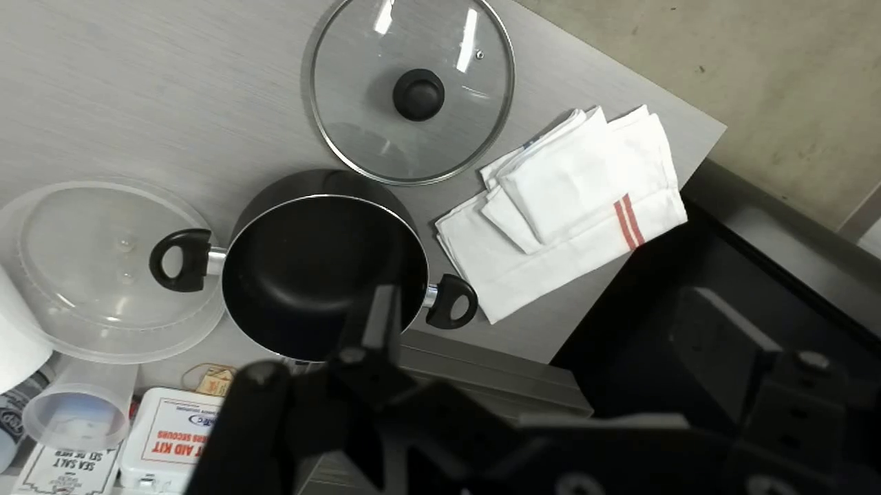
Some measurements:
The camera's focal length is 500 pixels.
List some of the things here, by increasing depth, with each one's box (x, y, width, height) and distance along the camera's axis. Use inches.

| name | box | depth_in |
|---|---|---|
| glass pot lid | [310, 0, 205, 185] | 21.9 |
| clear plastic lid | [0, 179, 223, 185] | 24.6 |
| black cooking pot | [149, 170, 329, 192] | 26.7 |
| clear plastic cup | [23, 358, 115, 94] | 26.8 |
| folded white towel | [498, 107, 128, 138] | 26.8 |
| white first aid kit | [119, 388, 104, 105] | 28.5 |
| folded white towel | [436, 107, 251, 216] | 28.5 |

